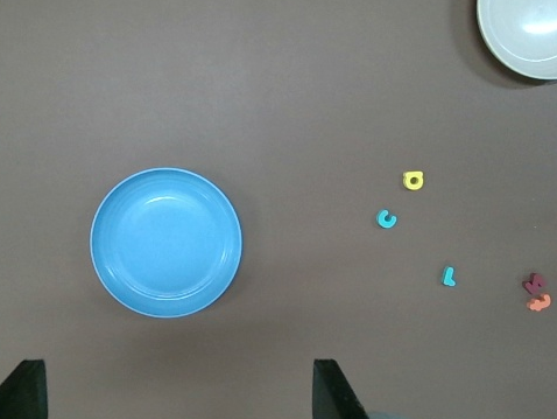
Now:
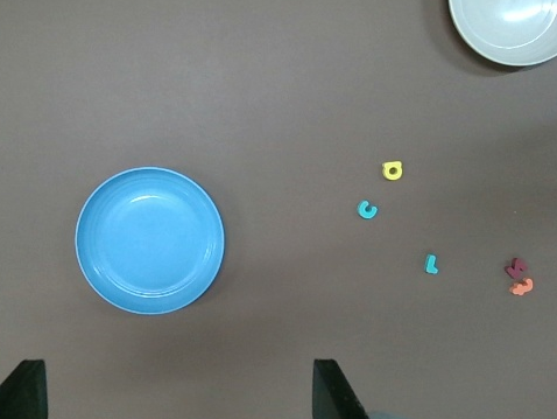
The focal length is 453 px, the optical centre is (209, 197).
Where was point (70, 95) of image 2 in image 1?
[90, 91]
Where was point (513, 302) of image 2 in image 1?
[530, 318]
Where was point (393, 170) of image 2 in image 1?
[414, 180]
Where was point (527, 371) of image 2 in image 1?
[541, 388]
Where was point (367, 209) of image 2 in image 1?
[387, 218]
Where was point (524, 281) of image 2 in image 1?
[542, 297]
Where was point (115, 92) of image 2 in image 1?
[136, 90]
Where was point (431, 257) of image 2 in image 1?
[449, 269]
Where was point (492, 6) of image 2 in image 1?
[520, 18]
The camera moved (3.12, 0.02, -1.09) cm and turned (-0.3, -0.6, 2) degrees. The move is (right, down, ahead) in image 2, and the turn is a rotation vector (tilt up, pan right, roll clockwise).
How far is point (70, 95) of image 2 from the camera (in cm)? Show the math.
Match in image 1: (90, 91)
Lens distortion: small
Corrected for the turn = (90, 91) rotated by (0.3, 0.6, -2) degrees = (91, 93)
Shift in x = 91 - 70 = 21 px
Pixels from centre = 91 - 209 = -118 px
Depth = (focal length * move right - pixels from centre * move ahead) / shift = (453 * 3.12 - (-118) * (-1.09)) / 21 = (1413.36 - 128.62) / 21 = 1284.74 / 21 = 61.2 cm
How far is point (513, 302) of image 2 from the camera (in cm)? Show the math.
Match in image 1: (530, 318)
Lens distortion: small
Corrected for the turn = (530, 318) rotated by (0.3, 0.6, -2) degrees = (541, 305)
Shift in x = 541 - 513 = 28 px
Pixels from centre = 541 - 209 = 332 px
Depth = (focal length * move right - pixels from centre * move ahead) / shift = (453 * 3.12 - 332 * (-1.09)) / 28 = (1413.36 - (-361.88)) / 28 = 1775.24 / 28 = 63.4 cm
